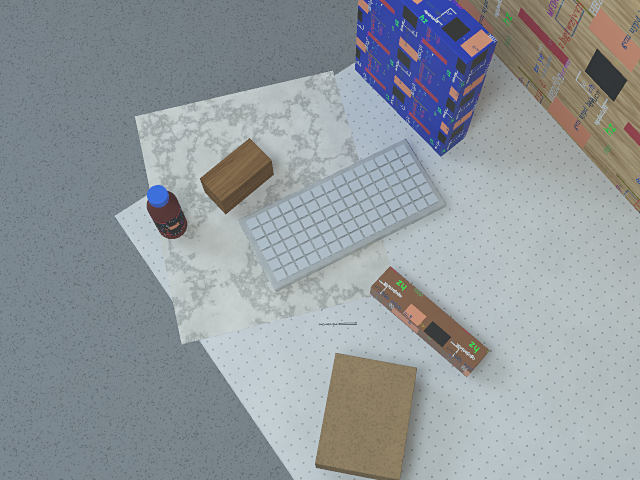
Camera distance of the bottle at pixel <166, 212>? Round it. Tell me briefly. Roughly 4 ft.
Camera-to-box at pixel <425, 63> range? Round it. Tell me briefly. Close to 4 ft.
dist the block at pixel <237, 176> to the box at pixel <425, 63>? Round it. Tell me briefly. Around 1 ft.
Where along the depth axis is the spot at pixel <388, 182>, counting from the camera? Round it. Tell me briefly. Close to 4 ft.
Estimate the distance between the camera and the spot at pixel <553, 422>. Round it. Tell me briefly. Estimated at 4 ft.
